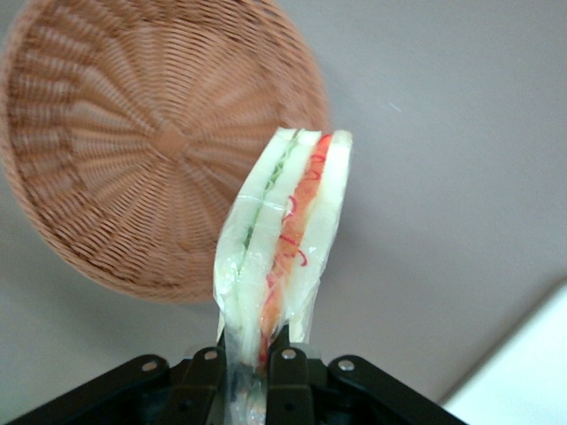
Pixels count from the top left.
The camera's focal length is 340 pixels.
**How far off is the basket @ (151,142) from whoever took this picture in mm? Tell me briefly.**
Around 337 millimetres.

**Do you think the spot at pixel (307,151) or the wrapped sandwich @ (281,239) is closer to the camera? Answer in a sentence.**
The wrapped sandwich @ (281,239) is nearer.

**depth of the spot at pixel (146,178)
(Unit: mm) Answer in a sentence.**
The camera is 344 millimetres from the spot at pixel (146,178).

**Is the distance from the camera to the spot at pixel (90,130) greater than the distance to the spot at pixel (285,189)?**
Yep.

**camera to the spot at pixel (315,14) distance pls
(Unit: mm) Tell me briefly.**
Around 306 millimetres.

**How much distance separates the camera from the spot at pixel (66,86) in mm? Answer in a sentence.**
Its depth is about 324 millimetres.

**Roughly how far is the wrapped sandwich @ (281,239) from the spot at pixel (547,189) in the actual scene in mm? Tell me briefly.**
Roughly 309 millimetres in a straight line.

**How much distance separates the camera from the spot at pixel (547,189) in mm? Answer in a sentence.**
The depth is 323 millimetres.

